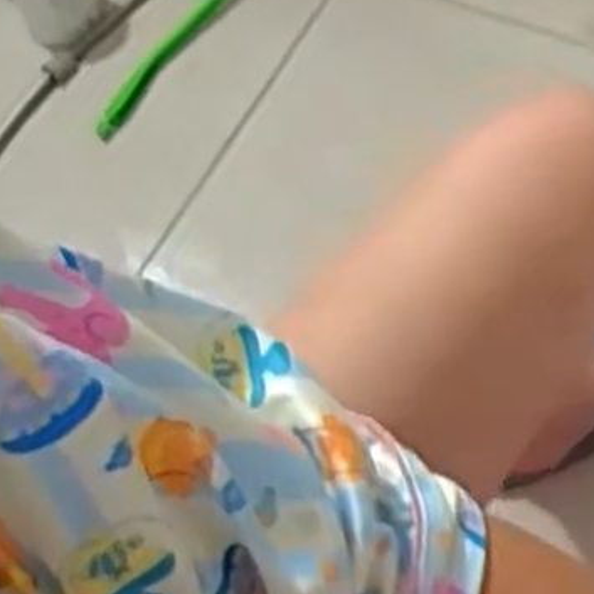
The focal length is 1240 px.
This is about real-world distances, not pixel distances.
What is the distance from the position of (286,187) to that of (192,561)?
3.782 feet

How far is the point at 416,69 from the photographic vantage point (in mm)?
1341

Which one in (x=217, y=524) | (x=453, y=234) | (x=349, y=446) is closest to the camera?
(x=217, y=524)

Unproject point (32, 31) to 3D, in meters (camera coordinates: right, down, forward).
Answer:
(-0.286, -0.288, 1.343)

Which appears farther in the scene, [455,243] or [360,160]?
[360,160]

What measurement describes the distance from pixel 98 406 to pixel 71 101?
1045 millimetres

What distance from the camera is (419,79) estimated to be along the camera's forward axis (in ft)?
4.409

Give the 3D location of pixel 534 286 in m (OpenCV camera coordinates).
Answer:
(0.109, -0.005, 0.570)

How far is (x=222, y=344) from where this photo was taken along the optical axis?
1.300 feet

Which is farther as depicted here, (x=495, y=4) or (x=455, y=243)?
(x=495, y=4)

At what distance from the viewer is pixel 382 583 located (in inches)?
14.60

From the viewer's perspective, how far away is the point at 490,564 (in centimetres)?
39.0

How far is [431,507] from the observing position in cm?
39.0

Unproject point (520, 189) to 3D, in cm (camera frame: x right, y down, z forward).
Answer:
(10.2, -4.9, 56.0)

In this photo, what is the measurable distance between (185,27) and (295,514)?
1043mm

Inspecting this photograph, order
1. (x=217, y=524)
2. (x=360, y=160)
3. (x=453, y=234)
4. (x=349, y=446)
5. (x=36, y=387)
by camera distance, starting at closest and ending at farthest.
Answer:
(x=36, y=387) → (x=217, y=524) → (x=349, y=446) → (x=453, y=234) → (x=360, y=160)

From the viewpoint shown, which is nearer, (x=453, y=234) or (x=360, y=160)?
(x=453, y=234)

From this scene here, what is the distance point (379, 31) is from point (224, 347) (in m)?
1.010

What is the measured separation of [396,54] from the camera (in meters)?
1.347

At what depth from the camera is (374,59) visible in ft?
4.486

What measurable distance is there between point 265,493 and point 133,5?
3.629ft

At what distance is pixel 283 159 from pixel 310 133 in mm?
46

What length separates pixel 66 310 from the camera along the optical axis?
0.322 meters
